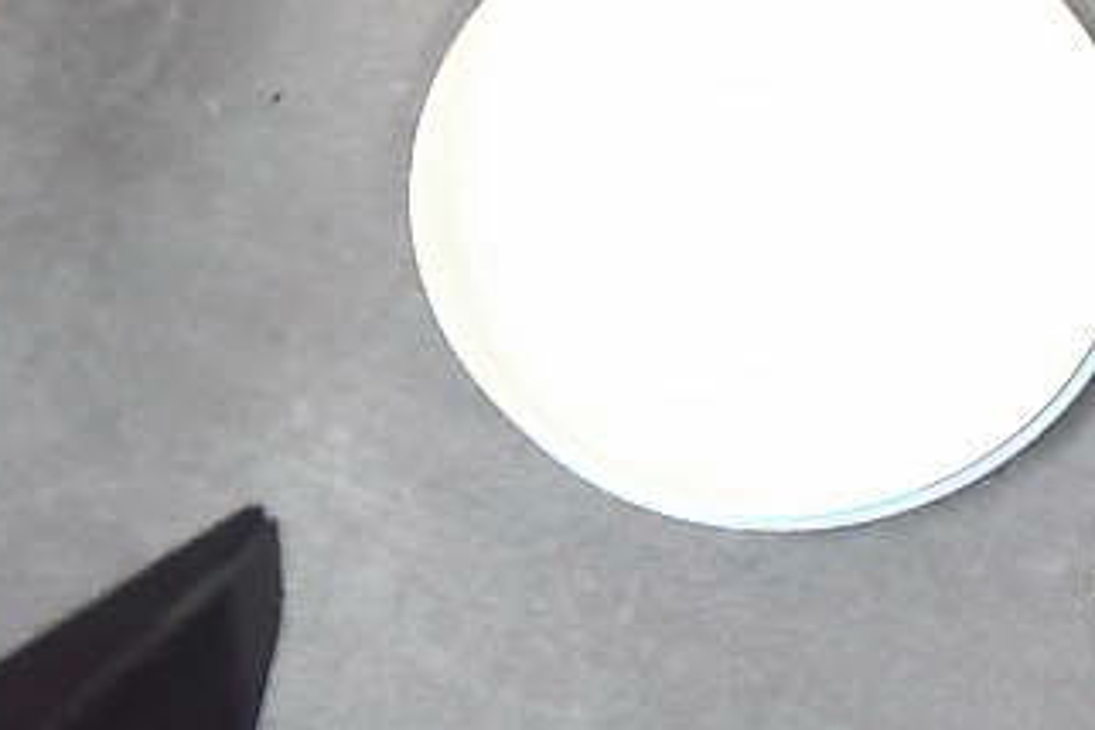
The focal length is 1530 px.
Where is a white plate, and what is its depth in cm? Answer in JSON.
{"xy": [779, 189], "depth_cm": 46.3}
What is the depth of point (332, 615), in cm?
42.0
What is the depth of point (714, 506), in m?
0.402
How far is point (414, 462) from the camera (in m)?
0.439
